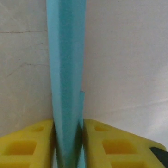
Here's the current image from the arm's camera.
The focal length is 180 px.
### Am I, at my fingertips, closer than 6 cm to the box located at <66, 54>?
Yes.

